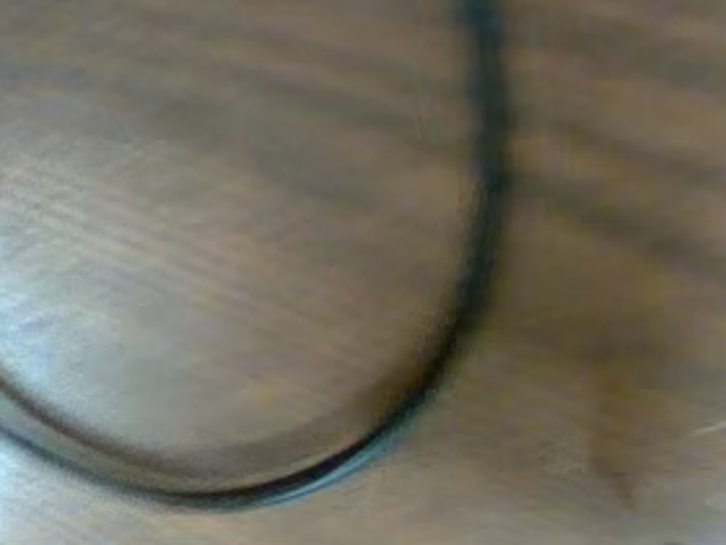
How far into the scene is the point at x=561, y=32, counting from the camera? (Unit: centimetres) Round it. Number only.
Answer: 12
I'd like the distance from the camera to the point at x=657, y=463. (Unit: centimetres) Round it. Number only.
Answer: 12
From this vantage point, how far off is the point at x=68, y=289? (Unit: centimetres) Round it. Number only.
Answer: 13
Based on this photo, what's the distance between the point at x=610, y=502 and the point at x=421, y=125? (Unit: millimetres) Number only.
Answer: 58
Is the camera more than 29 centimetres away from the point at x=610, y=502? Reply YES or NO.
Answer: NO.
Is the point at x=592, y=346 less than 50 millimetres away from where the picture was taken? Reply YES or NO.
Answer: NO.
